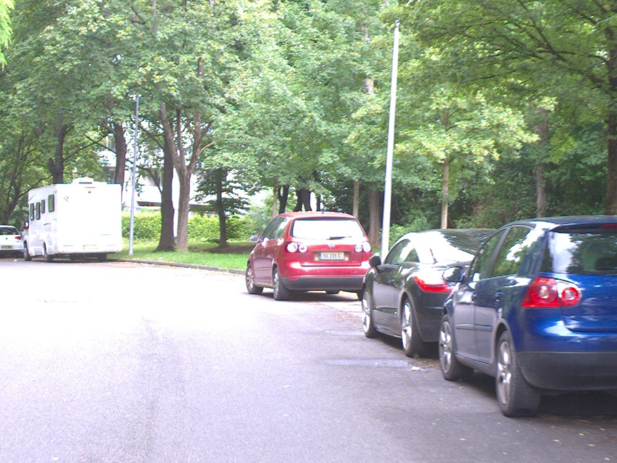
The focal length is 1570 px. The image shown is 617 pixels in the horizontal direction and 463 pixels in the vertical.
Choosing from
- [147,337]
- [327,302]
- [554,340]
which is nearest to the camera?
[554,340]

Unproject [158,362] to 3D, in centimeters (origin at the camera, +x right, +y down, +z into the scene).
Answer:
(-154, 134, 1608)

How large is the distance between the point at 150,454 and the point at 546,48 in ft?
45.7

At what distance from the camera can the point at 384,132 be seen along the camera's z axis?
32942mm

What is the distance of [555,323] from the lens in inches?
442

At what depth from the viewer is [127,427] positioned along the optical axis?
11.3 metres

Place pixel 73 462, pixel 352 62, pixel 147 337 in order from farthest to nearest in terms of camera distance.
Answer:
pixel 352 62 → pixel 147 337 → pixel 73 462

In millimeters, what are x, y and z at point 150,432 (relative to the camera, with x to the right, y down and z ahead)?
(-1109, 1401, 11031)

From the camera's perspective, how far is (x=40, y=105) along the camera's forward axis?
53.6 metres

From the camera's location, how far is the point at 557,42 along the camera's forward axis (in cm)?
2212

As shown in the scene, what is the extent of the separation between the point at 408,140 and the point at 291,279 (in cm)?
594

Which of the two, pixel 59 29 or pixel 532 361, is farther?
pixel 59 29

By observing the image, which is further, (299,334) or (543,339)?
(299,334)

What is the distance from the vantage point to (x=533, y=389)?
11382mm

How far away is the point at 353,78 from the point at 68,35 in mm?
15595

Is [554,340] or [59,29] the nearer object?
[554,340]

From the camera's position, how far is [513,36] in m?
21.8

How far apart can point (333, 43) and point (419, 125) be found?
736 centimetres

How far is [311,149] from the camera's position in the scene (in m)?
40.9

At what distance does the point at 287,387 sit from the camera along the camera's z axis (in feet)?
45.6

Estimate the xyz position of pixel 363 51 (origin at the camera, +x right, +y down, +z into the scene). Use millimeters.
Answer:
(1365, -4412, 38859)

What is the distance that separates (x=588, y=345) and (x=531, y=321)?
0.50m

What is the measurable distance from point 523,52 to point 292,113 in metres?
17.7
